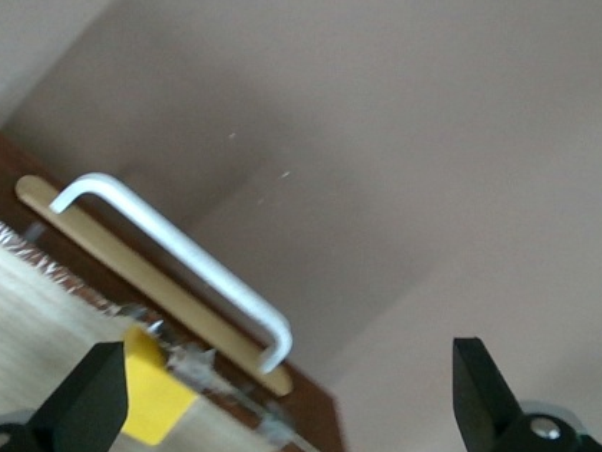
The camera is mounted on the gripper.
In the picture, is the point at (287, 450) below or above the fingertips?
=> Below.
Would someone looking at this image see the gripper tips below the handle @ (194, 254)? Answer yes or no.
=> Yes.
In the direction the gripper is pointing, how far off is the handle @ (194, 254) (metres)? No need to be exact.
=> 0.16 m.
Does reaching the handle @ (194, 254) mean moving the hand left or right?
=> Left.
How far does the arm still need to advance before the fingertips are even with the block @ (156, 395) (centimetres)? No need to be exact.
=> 14 cm.
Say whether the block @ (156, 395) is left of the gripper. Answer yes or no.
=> Yes.
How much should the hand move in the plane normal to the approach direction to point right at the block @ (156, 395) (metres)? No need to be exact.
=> Left 0.08 m, down 0.10 m.
